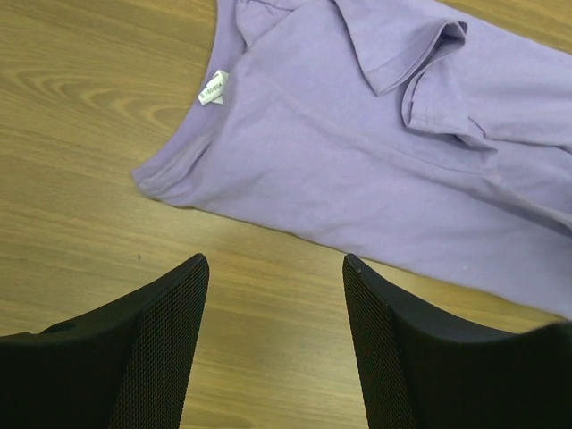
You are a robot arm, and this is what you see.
Query: Find out if pixel (121, 62) is farther than 18 inches from the camera
Yes or no?
Result: No
Query: please estimate depth for pixel (70, 207)
Result: Close to 9.7 inches.
Query: Say the depth of pixel (402, 111).
Result: I'd say 11.4 inches.
Query: Relative to the camera, is pixel (256, 246) nearer than pixel (16, 364)? Yes or no?
Result: No
Query: What's the 3D distance pixel (37, 154) to pixel (256, 246)?
Result: About 6.6 inches, straight-line.
Query: What's the depth of pixel (37, 154) in this frame?
Result: 9.6 inches.
Query: i need the depth for pixel (437, 407)
Result: Its depth is about 2.4 inches.
